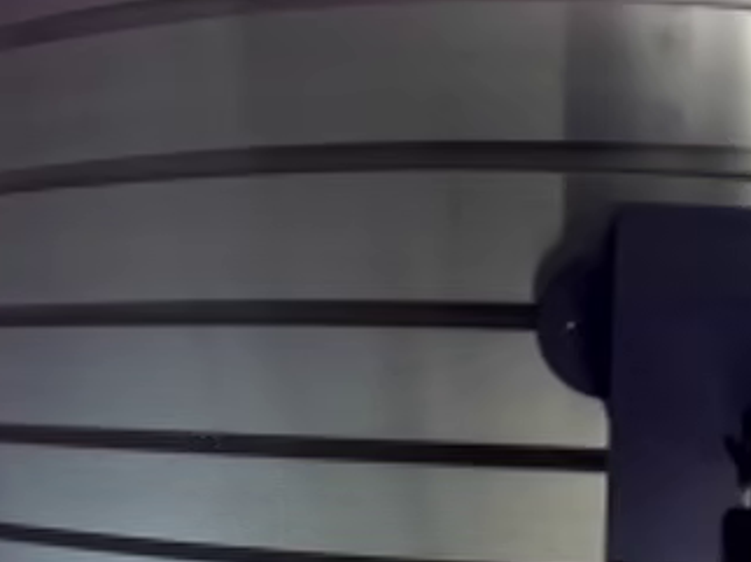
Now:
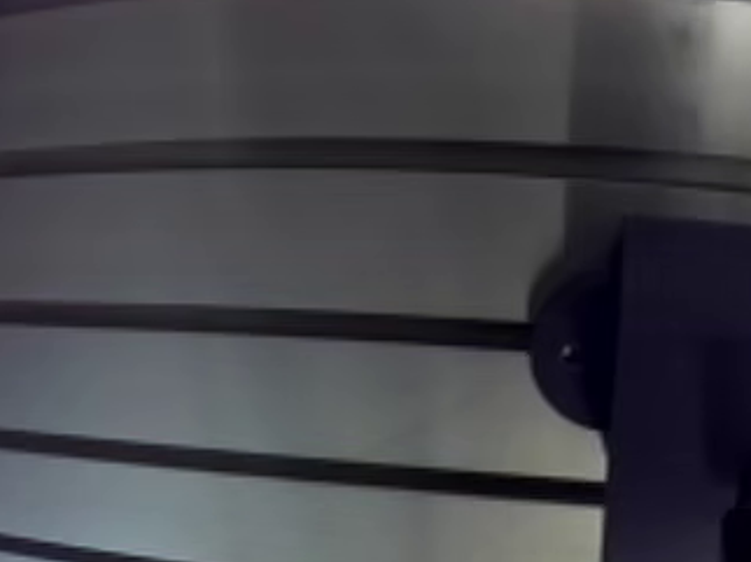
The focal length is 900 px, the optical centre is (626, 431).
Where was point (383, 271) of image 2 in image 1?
[394, 262]
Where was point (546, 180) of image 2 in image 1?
[545, 175]
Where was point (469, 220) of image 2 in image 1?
[472, 212]
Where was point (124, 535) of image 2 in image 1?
[155, 522]
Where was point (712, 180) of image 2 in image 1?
[691, 168]
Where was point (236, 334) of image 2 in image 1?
[259, 326]
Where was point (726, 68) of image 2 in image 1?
[699, 66]
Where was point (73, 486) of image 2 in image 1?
[105, 477]
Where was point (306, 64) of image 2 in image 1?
[317, 75]
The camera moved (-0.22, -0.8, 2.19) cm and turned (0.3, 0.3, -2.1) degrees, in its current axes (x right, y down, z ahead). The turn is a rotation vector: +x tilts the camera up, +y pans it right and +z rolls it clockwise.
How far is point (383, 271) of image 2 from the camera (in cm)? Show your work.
Match in image 1: (394, 262)
Lens distortion: too large to triangulate
Depth ≈ 23.3 cm
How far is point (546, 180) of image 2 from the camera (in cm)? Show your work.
Match in image 1: (545, 175)
Lens distortion: too large to triangulate
Depth ≈ 22.1 cm
